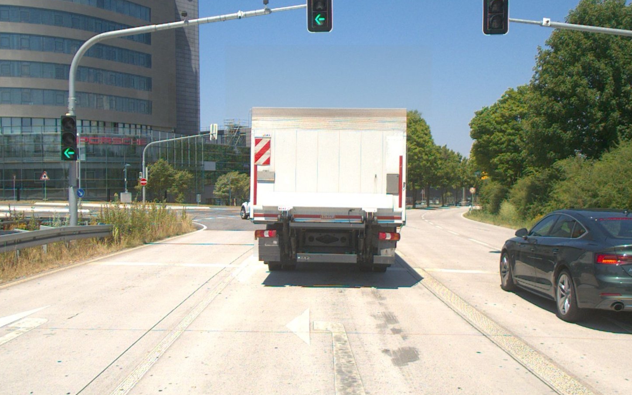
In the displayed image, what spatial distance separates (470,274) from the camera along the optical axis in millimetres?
14056

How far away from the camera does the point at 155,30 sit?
18105mm

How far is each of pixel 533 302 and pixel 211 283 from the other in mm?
5238

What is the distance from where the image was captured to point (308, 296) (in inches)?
418

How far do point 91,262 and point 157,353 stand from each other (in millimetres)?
9196

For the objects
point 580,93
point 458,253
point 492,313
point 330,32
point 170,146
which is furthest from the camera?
point 170,146

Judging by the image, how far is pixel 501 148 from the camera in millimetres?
63886

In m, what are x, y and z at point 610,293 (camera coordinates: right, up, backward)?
(3.44, -1.07, -8.29)

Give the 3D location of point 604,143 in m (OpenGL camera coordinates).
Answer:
(18.09, 3.23, -44.31)

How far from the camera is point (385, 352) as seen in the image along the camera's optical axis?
6998 millimetres

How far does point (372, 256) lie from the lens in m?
11.6

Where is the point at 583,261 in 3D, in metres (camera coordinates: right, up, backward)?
(3.33, -0.75, -8.80)

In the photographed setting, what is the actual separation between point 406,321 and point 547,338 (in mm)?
1672

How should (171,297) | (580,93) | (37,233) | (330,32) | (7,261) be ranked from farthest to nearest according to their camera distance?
(580,93)
(330,32)
(37,233)
(7,261)
(171,297)

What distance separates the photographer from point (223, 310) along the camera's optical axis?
30.5 ft

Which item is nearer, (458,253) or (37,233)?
(37,233)

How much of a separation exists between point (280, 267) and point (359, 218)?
3.18m

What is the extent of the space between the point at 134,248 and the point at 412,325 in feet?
40.7

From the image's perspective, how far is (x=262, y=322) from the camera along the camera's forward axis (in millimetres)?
8467

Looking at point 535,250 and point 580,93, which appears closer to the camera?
point 535,250

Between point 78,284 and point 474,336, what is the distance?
6865 millimetres

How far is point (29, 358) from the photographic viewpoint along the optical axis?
6.57 metres

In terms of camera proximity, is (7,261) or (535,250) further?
(7,261)
